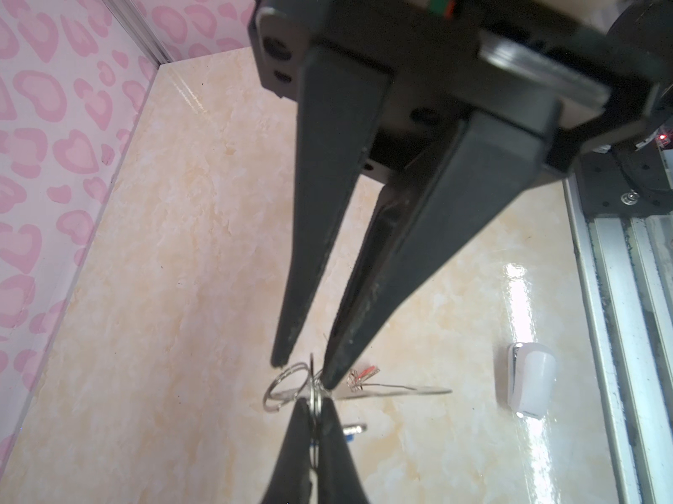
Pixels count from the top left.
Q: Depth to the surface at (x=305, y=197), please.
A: 6.9 centimetres
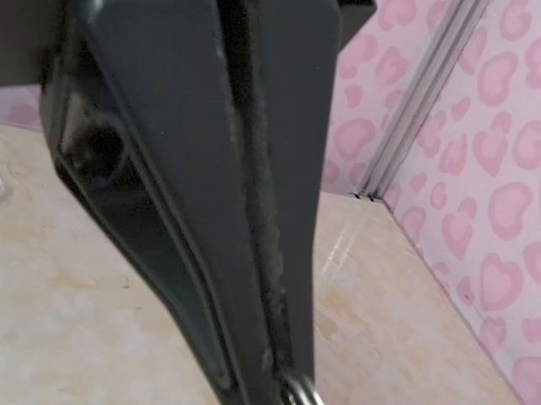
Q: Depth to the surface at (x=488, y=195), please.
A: 74.0 centimetres
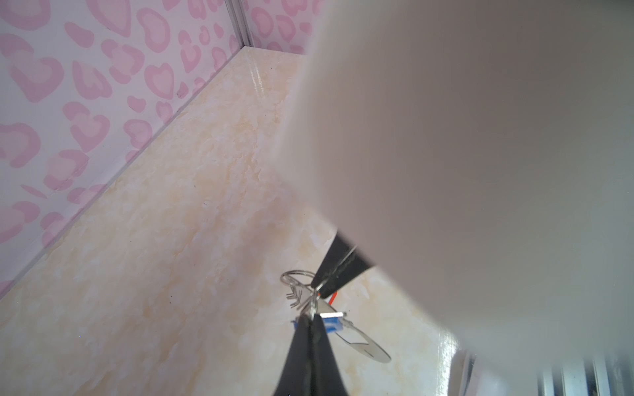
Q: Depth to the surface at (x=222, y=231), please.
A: 36.4 centimetres
